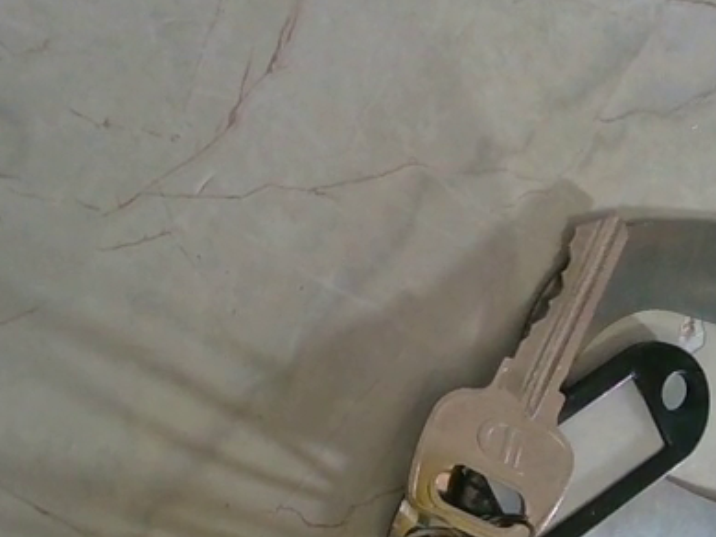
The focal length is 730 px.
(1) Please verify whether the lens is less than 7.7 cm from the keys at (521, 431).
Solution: Nope.
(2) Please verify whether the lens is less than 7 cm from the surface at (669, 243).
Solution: Nope.
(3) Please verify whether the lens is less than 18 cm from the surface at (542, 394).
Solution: Yep.
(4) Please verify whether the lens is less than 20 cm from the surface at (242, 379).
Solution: Yep.
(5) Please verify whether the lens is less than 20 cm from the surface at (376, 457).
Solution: Yep.
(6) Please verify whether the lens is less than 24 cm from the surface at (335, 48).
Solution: Yep.
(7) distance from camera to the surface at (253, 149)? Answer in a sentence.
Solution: Along the camera's viewing axis, the surface at (253, 149) is 9.6 cm out.
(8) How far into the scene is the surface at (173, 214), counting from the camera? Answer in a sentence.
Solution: Along the camera's viewing axis, the surface at (173, 214) is 9.4 cm out.
